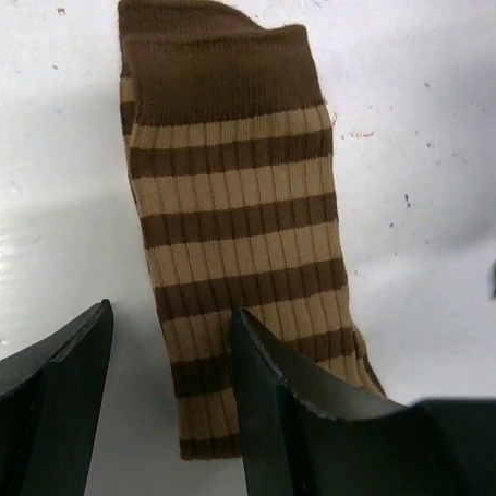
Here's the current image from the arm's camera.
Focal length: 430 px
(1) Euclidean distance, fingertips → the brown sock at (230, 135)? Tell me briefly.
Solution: The distance separating the brown sock at (230, 135) from the fingertips is 7.3 cm.
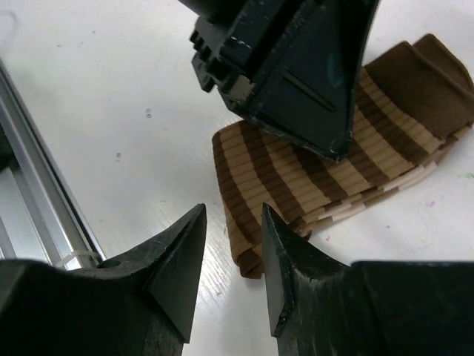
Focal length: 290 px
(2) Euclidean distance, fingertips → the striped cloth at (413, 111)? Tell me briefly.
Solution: The distance separating the striped cloth at (413, 111) from the fingertips is 12.5 cm.
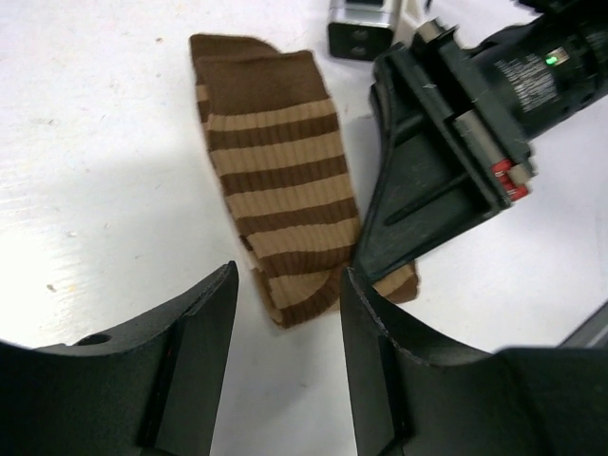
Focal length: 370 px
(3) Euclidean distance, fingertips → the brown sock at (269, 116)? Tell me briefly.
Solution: The distance separating the brown sock at (269, 116) from the fingertips is 9.5 cm.
